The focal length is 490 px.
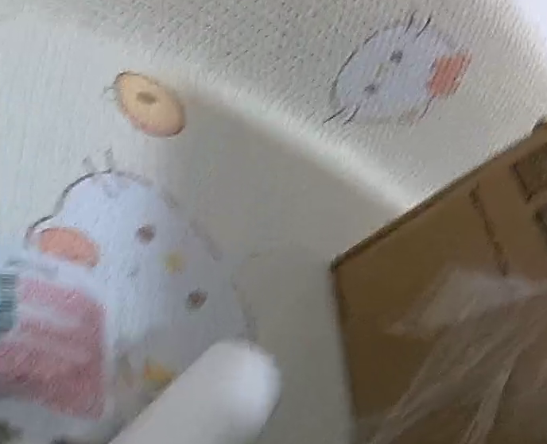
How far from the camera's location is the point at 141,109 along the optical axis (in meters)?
0.31

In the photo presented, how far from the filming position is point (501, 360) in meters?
0.22

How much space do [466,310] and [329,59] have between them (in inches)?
9.12

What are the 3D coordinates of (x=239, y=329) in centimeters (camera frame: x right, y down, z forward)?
(-1.8, 5.8, 26.0)

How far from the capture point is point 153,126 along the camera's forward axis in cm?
30.5

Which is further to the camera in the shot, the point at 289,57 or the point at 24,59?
the point at 289,57

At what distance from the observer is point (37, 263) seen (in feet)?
0.61

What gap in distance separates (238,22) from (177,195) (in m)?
0.15

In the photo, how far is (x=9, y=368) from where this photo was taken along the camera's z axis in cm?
14.9

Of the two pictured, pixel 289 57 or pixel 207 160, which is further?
pixel 289 57

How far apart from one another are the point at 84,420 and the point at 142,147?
173 millimetres

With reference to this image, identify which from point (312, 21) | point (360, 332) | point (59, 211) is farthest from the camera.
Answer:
point (312, 21)

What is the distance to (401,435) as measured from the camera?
9.87 inches

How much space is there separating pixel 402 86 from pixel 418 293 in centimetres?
21.3

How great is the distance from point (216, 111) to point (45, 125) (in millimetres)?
145

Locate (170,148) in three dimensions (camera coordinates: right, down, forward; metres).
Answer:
(-0.063, -0.048, 0.304)

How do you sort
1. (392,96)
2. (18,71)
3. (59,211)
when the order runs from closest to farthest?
(59,211) → (18,71) → (392,96)

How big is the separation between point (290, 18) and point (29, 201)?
238 mm

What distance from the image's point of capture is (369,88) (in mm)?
416

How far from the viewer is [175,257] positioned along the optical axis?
256 mm

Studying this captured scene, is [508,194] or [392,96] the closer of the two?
[508,194]

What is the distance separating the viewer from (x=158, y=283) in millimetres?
239

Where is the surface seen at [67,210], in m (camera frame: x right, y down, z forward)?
(-0.100, -0.009, 0.226)
